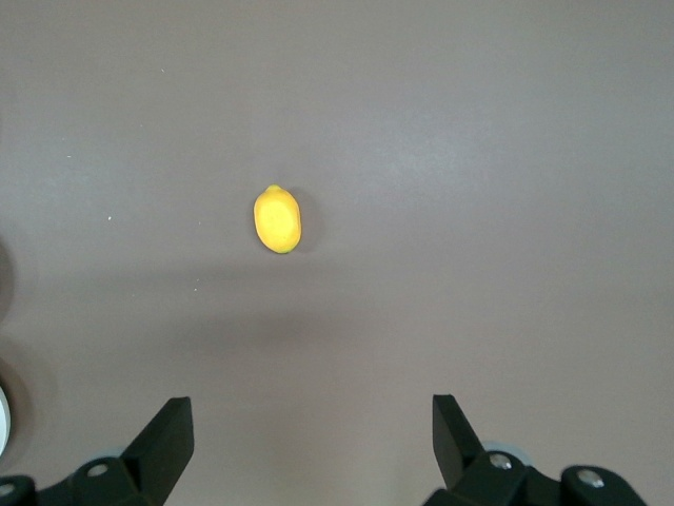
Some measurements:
So is the point at (95,330) further from the camera than 30 cm, would you say? -> Yes
What is the direct line distance between the point at (95,330) and the point at (115,197), in cm? -> 20 cm
More than 30 cm between the camera and the point at (115,197)? -> Yes
Checking: how far is the point at (425,354) from my camera right now, in cm? -> 60 cm
What's the camera depth reading for the point at (361,420), in cm? -> 62 cm
